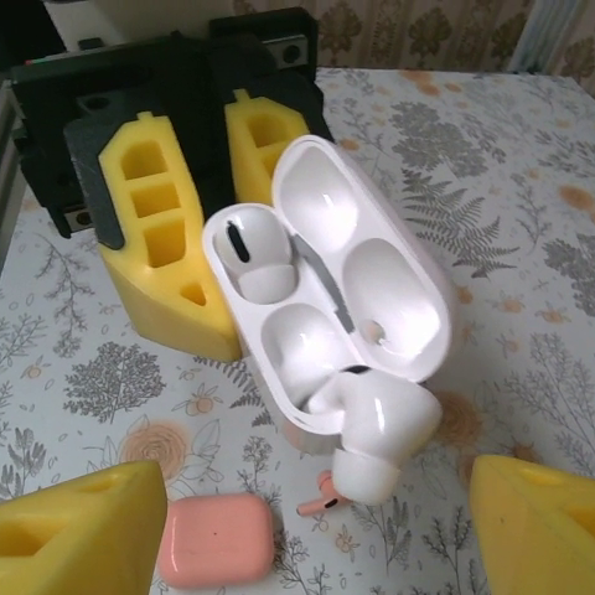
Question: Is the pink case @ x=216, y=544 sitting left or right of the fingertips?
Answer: left

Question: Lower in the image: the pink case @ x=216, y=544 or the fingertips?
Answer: the pink case @ x=216, y=544

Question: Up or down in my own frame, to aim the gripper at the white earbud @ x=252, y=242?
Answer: up

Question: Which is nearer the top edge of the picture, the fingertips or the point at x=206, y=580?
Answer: the fingertips

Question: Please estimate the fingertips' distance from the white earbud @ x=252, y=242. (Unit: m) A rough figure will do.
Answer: roughly 0.05 metres

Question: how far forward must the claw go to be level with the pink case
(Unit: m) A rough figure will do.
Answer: roughly 0.10 metres

